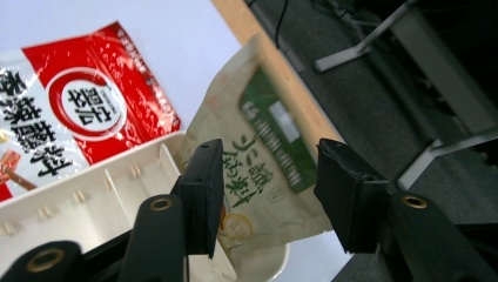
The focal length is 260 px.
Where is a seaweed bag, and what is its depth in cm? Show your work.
Position in the image: (274, 215)
Opposite edges: (210, 84), (282, 244)
Size in the image = √((282 − 210)² + (244 − 84)²) = 175 px
Real size ≈ 12.8 cm
Distance = focal length × real size ÷ size in the image = 260 × 12.8 ÷ 175 = 19.0 cm
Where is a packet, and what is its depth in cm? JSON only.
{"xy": [85, 106], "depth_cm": 25.7}
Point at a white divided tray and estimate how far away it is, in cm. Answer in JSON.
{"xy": [80, 209], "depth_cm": 22.6}
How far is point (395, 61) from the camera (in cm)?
176.5
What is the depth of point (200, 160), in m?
0.087
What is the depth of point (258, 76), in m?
0.156
